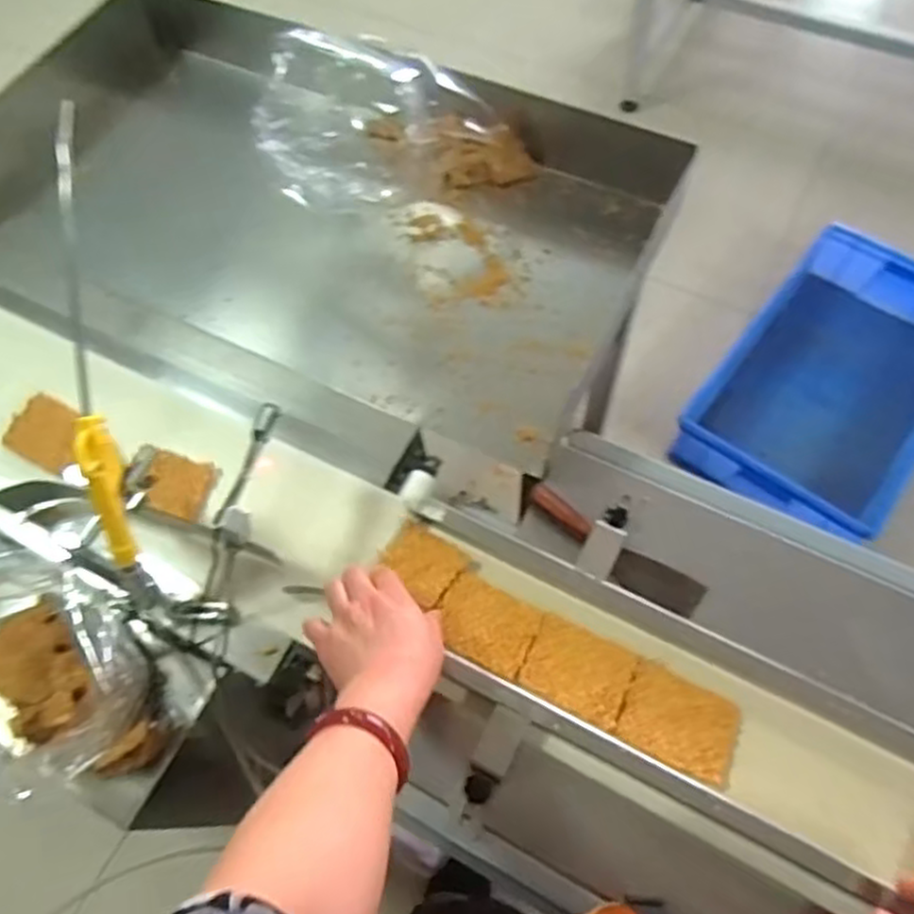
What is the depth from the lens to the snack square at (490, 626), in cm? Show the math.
Opposite edges: (442, 600), (530, 648)
Actual size across the line of sight ≈ 9.0 cm
Size in the image = sqrt((530 - 442)^2 + (648 - 600)^2) = 100 px
Focal length ≈ 740 px
Depth = focal length * actual size / size in the image = 740 * 9.0 / 100 = 66.6 cm
